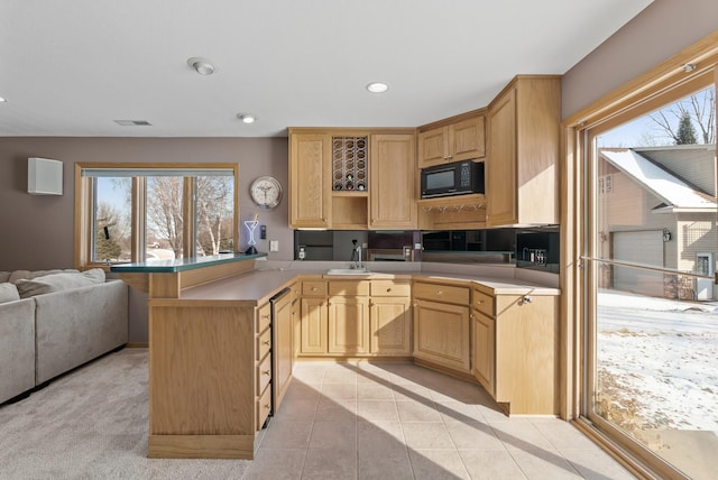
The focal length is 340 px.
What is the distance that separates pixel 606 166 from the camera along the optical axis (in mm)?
2148

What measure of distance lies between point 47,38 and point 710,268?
355 cm

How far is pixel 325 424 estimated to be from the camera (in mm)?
2244

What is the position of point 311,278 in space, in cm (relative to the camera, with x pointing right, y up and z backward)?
(-47, -38, -333)

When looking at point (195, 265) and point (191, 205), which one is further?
point (191, 205)

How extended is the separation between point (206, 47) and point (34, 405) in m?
2.79

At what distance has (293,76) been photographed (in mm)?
2393

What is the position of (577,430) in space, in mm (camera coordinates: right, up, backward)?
(1411, -1230, -2195)

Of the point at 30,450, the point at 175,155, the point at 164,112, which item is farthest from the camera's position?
the point at 175,155

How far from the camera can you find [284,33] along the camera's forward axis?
188cm

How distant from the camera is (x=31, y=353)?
2596 millimetres

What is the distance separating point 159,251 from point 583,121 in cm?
427

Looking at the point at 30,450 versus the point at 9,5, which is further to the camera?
the point at 30,450

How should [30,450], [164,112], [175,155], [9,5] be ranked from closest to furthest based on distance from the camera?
[9,5] < [30,450] < [164,112] < [175,155]

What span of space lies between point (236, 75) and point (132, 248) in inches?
105

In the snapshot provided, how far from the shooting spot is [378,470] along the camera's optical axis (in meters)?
1.81

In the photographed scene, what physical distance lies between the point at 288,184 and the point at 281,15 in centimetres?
193

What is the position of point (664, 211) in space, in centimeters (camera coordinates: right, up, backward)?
(153, 14, -170)

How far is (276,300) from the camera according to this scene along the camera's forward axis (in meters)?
2.28

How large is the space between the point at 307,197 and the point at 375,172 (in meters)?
0.74

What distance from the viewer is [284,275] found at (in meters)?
3.05

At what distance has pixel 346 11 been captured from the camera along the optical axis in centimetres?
170

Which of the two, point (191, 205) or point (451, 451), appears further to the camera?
point (191, 205)
